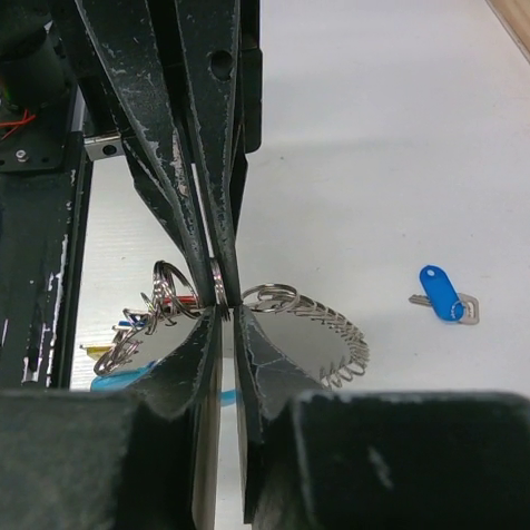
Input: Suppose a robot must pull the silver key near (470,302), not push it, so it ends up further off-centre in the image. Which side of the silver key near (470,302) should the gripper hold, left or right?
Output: right
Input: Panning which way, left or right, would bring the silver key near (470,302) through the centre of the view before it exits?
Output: right
